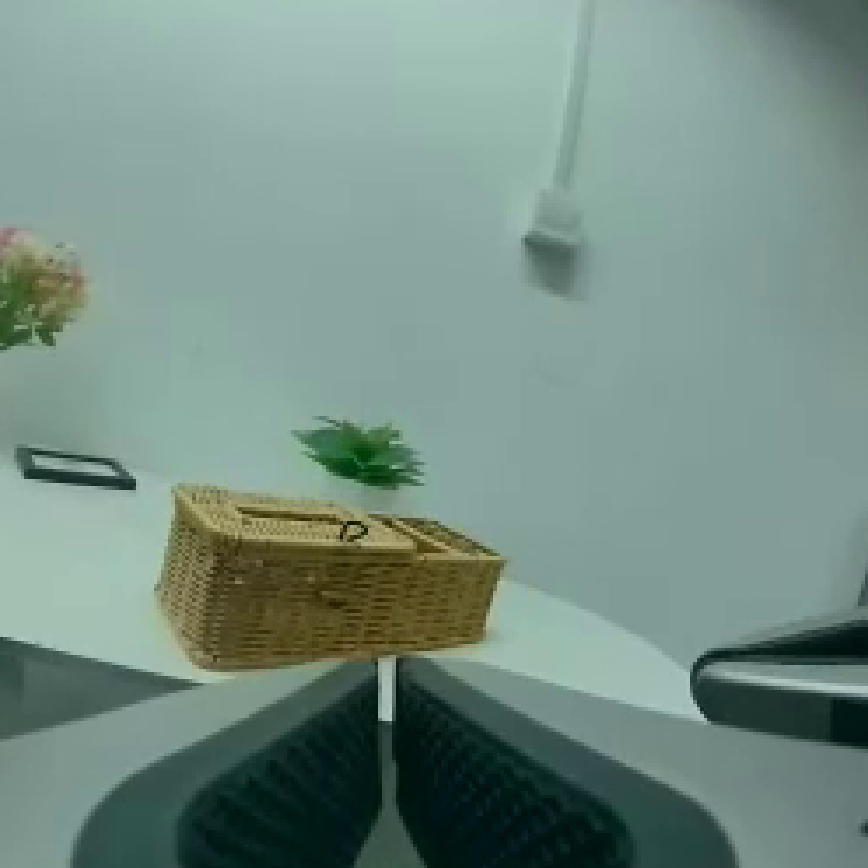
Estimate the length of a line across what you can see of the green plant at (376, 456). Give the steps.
Actual size ≈ 16.2 cm
Endpoints: (304, 447), (422, 462)
Size in pixels = √((422 - 304)² + (462 - 447)²) = 119 px
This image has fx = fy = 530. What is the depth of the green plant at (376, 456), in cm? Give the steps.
Distance from the camera = focal length · actual size / size in pixels = 530 · 16.2 / 119 = 72.2 cm
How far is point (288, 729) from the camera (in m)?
0.074
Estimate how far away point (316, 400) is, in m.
0.874
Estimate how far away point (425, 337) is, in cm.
89.6
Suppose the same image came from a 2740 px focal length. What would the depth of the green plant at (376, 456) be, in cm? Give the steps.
Distance from the camera = focal length · actual size / size in pixels = 2740 · 16.2 / 119 = 373.0 cm
